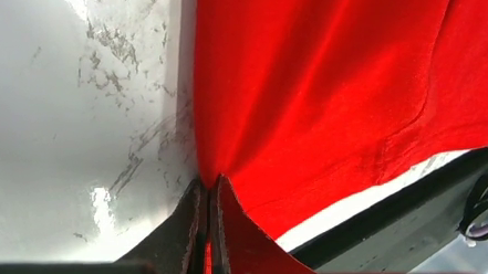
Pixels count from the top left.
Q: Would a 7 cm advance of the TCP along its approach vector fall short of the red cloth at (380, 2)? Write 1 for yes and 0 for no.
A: 0
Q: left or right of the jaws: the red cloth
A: right
